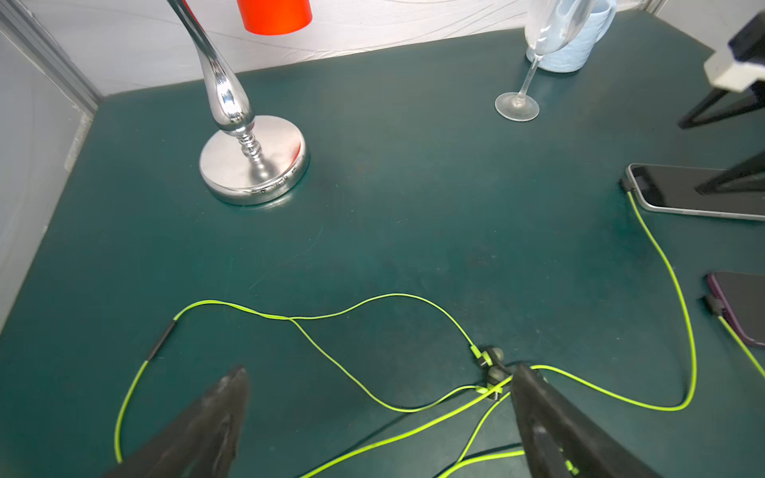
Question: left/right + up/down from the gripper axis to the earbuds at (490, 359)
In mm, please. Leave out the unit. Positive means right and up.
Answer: 101, -118

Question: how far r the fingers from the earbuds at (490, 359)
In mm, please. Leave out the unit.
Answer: 187

